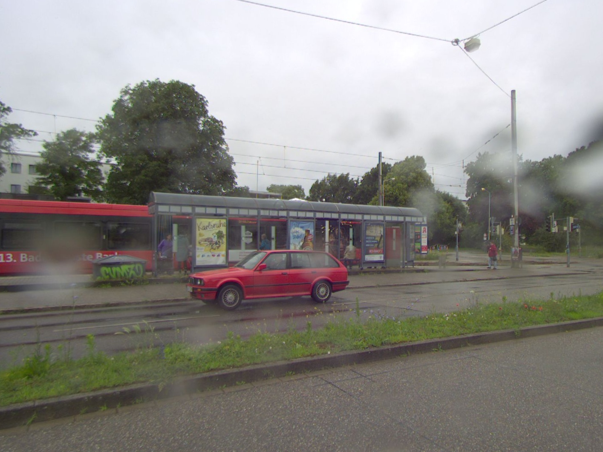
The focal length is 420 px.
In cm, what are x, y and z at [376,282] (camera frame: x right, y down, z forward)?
(287, 207, 1585)

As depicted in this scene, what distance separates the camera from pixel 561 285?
9.05 meters

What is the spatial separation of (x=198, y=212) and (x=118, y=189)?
1399 inches

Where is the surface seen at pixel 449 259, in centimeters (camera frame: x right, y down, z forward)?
(1190, 258, 3290)

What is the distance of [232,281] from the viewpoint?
1023 cm

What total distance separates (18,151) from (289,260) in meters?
65.5

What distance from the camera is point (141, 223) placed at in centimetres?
2278

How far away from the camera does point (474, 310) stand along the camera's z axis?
23.4ft

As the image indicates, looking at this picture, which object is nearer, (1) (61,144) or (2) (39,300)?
(2) (39,300)

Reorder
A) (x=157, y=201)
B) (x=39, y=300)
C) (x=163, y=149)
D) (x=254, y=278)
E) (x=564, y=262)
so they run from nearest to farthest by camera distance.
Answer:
(x=254, y=278) < (x=39, y=300) < (x=157, y=201) < (x=564, y=262) < (x=163, y=149)

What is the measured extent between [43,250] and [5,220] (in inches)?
120

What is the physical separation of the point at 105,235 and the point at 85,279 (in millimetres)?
6165

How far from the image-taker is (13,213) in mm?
18346

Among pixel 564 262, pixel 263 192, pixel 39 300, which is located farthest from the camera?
pixel 263 192

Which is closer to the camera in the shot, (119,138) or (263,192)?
(119,138)

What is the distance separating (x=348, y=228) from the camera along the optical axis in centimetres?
1951

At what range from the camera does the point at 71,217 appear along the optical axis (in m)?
19.3

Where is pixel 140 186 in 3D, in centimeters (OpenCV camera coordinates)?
(-1665, -396, 4524)

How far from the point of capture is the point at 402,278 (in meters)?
16.7

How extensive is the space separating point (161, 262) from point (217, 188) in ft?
105

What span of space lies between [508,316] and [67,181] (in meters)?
56.6

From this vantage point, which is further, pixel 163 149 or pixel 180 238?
pixel 163 149

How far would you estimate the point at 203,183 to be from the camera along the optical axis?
46809 mm
